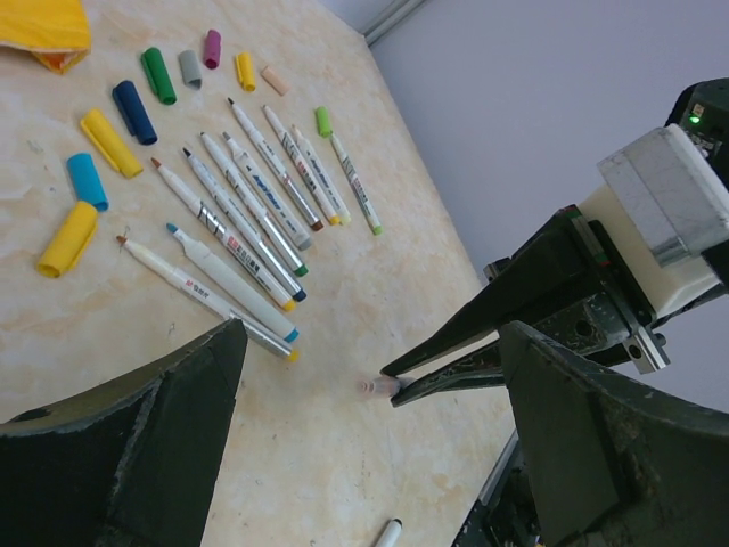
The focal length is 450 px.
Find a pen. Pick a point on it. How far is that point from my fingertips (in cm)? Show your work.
Where the fingertips would meet: at (373, 331), depth ≈ 14.9 cm
Pen: at (178, 278), depth ≈ 25.3 cm
Forward = object depth - fingertip depth = 25.3 - 14.9 = 10.4 cm
Right of the fingertips ≈ -11.0 cm
Down from the fingertips ≈ -1.7 cm
Straight-line distance = sqrt(forward^2 + right^2 + down^2) = sqrt(10.4^2 + (-11.0)^2 + (-1.7)^2) = 15.2 cm
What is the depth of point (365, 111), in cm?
65.6
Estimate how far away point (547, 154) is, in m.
0.727
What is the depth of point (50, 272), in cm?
20.4
